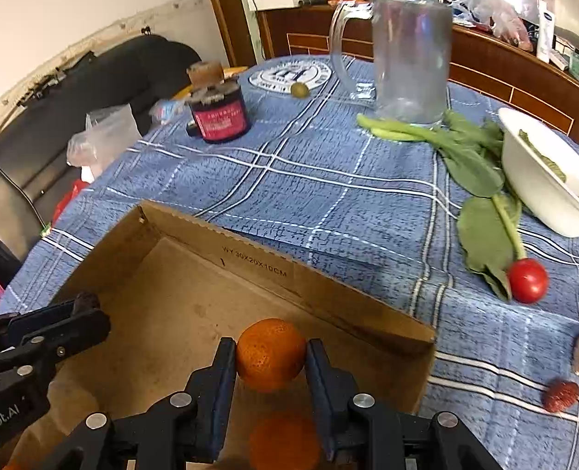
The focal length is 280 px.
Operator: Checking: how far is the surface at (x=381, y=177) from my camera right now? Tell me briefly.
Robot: Depth: 223 millimetres.
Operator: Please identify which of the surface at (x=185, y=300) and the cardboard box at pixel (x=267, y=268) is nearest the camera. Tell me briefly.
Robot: The cardboard box at pixel (x=267, y=268).
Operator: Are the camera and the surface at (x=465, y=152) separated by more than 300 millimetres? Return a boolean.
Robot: false
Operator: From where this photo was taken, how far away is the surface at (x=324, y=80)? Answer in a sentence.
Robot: It's 366 millimetres away.
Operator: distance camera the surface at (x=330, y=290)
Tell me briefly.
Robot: 127 millimetres.
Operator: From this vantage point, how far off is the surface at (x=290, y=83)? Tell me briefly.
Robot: About 370 millimetres.
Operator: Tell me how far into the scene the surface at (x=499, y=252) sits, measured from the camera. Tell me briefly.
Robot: 162 millimetres.
